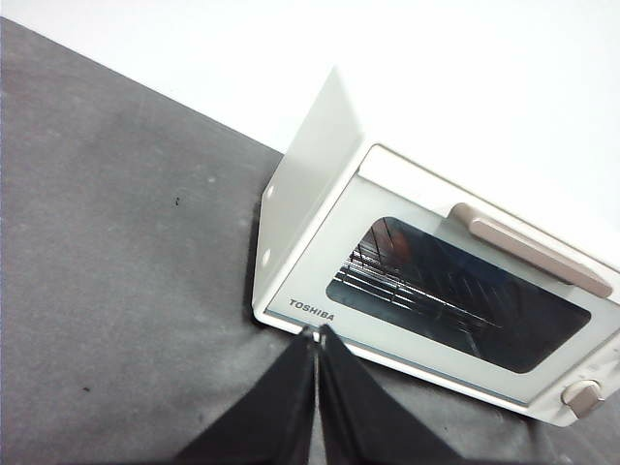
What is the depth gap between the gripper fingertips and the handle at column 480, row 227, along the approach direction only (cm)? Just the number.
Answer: 16.1
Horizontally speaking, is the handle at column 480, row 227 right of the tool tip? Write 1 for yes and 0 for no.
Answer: 1
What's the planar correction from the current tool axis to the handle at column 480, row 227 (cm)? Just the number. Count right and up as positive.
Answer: (10.4, -2.4)
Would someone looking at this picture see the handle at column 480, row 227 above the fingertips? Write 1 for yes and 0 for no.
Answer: 1
